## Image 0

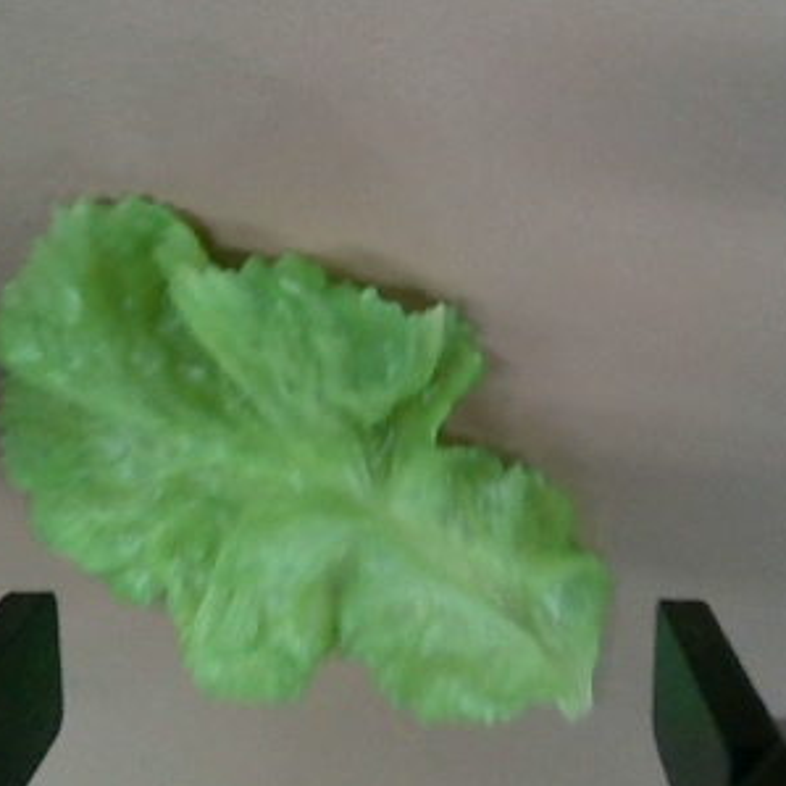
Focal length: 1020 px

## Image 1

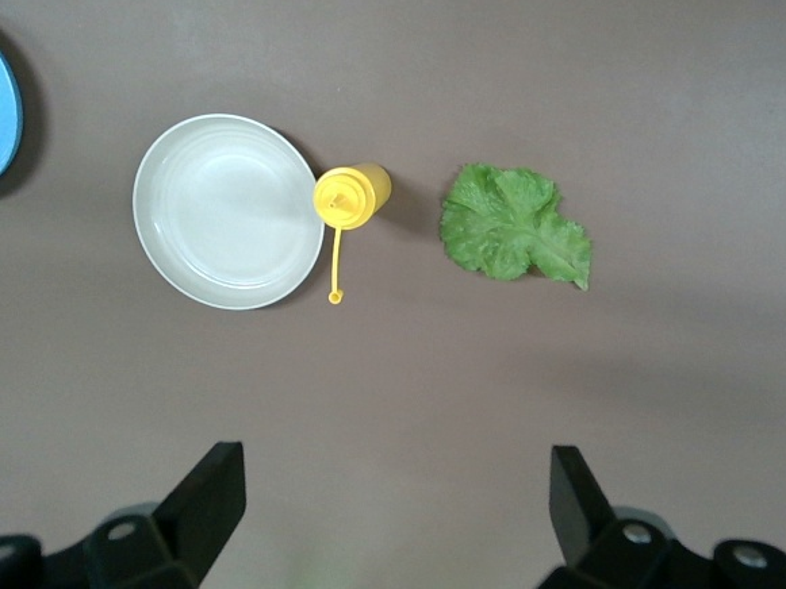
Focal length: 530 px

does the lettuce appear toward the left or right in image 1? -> right
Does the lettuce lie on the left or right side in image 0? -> left
